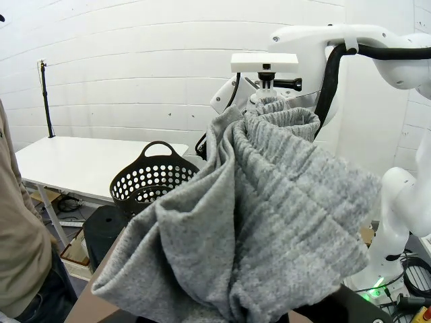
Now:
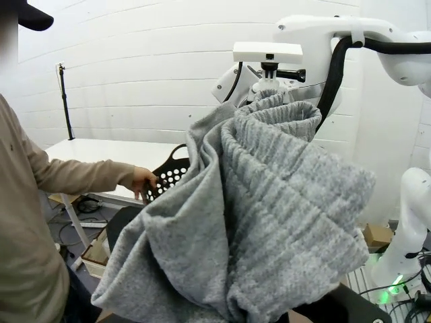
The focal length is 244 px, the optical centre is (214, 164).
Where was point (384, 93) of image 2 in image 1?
[367, 94]
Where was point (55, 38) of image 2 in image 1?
[38, 35]
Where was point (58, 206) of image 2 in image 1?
[39, 205]
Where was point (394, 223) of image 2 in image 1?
[375, 223]
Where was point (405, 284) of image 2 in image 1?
[386, 287]
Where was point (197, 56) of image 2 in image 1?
[178, 54]
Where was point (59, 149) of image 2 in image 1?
[39, 146]
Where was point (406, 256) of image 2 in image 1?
[387, 258]
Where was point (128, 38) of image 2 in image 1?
[110, 35]
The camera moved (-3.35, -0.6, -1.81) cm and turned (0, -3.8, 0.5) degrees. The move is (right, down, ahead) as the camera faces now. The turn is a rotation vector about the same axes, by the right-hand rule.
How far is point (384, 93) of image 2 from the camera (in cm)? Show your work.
Match in image 1: (367, 94)
Lens distortion: too large to triangulate
Depth ≈ 134.6 cm
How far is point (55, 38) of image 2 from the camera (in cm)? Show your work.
Match in image 1: (38, 35)
Lens distortion: too large to triangulate
Depth ≈ 167.6 cm
